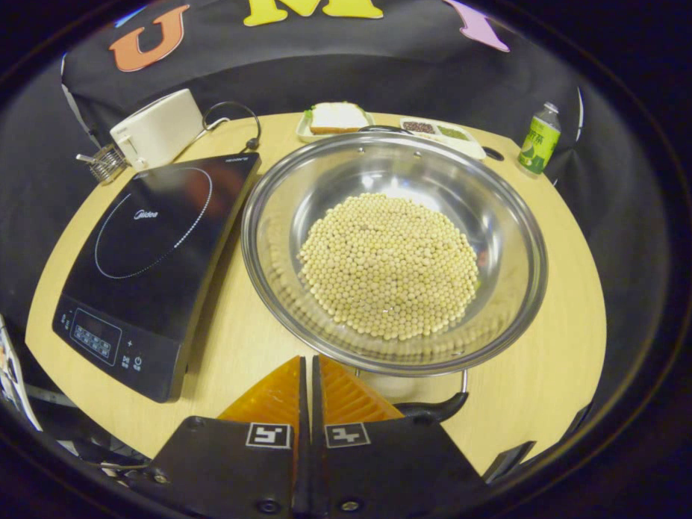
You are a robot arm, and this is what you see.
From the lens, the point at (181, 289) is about 18.2 centimetres away.
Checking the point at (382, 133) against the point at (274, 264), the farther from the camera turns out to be the point at (382, 133).
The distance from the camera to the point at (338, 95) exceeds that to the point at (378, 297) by 30.6 centimetres.
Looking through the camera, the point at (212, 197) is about 24.8 centimetres away.
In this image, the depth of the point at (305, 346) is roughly 21.0 centimetres.
